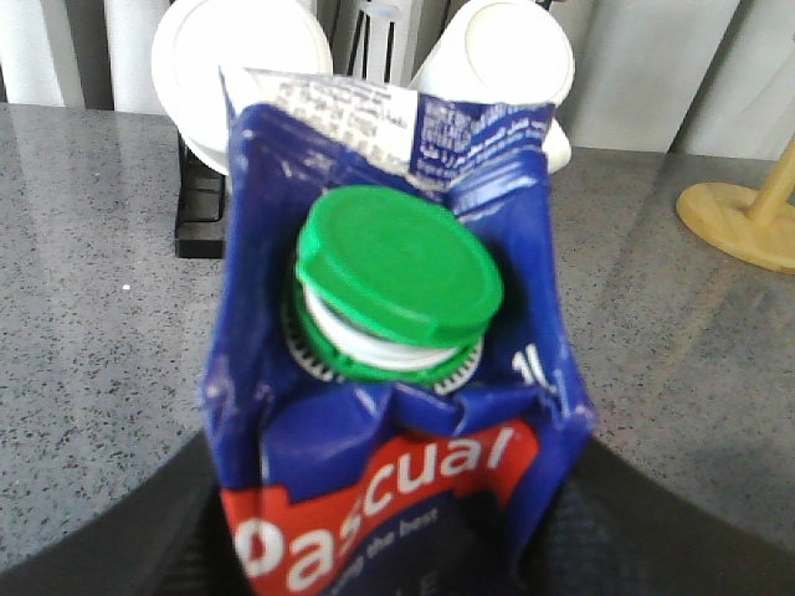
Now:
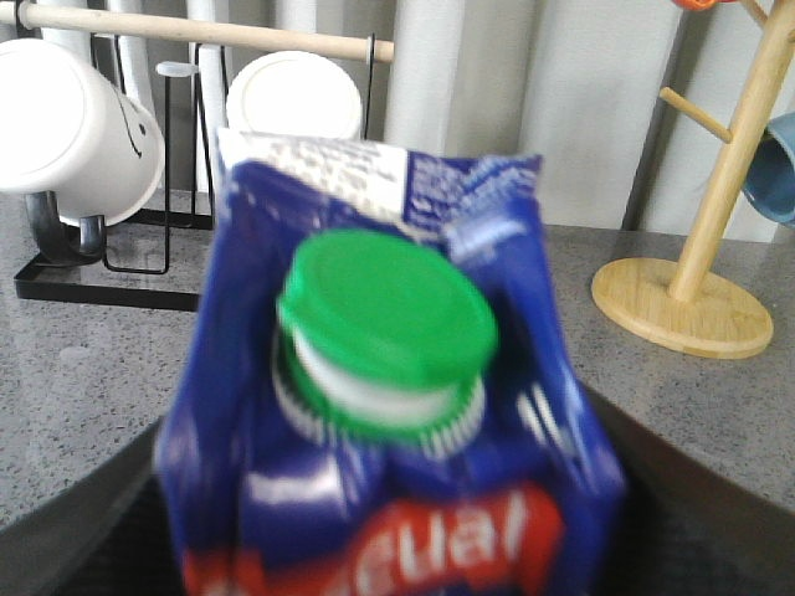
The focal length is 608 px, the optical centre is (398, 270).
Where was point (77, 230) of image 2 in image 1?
hidden
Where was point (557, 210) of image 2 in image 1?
[614, 136]
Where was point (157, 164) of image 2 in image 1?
hidden
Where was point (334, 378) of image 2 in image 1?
moved
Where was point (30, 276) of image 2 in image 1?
[181, 236]
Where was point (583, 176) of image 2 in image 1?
[645, 104]
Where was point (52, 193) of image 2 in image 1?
hidden
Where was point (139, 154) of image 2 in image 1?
hidden
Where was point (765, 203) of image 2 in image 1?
out of view
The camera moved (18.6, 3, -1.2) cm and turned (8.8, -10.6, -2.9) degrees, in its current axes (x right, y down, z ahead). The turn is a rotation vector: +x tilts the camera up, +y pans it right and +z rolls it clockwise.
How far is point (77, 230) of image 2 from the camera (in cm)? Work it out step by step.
Same point in image 1: hidden, so can't triangulate
Estimated depth ~ 36.7 cm
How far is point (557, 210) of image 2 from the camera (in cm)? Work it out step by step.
Same point in image 1: (614, 136)
Lens distortion: small
Corrected for the turn = (614, 136) rotated by (-8.8, 10.6, 2.9) degrees = (750, 239)
Parallax in x = 750 - 557 = 193 px
Pixels from centre = 750 - 398 = 352 px
Depth = (focal length * move right - pixels from centre * move ahead) / parallax = (608 * 18.6 - 352 * (-1.2)) / 193 = (11308.8 - (-422.4)) / 193 = 11731.2 / 193 = 60.8 cm
